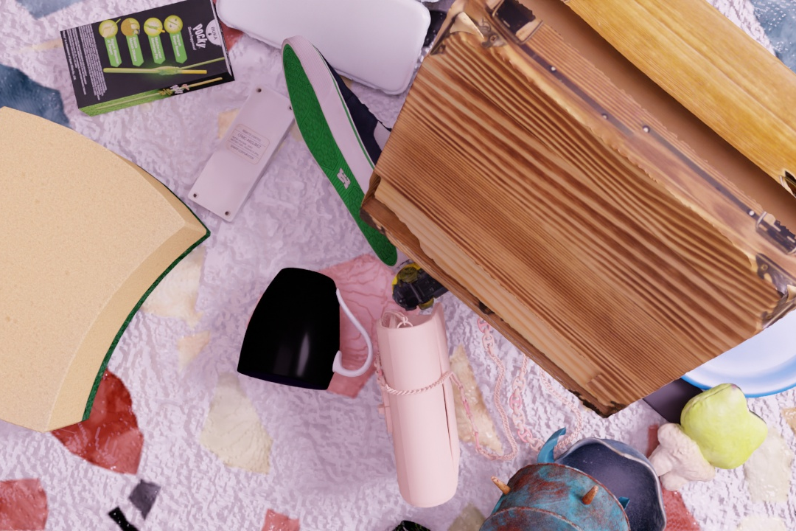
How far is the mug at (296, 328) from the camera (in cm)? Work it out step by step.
Edge pixels: (239, 358), (373, 358)
Actual size ≈ 12.4 cm
Size in pixels = 373 - 239 = 134 px
Focal length ≈ 680 px
Distance = focal length * actual size / size in pixels = 680 * 12.4 / 134 = 62.9 cm
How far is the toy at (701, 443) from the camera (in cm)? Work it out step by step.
Edge pixels: (656, 474), (763, 420)
Actual size ≈ 11.3 cm
Size in pixels = sqrt((763 - 656)^2 + (474 - 420)^2) = 120 px
Distance = focal length * actual size / size in pixels = 680 * 11.3 / 120 = 64.0 cm
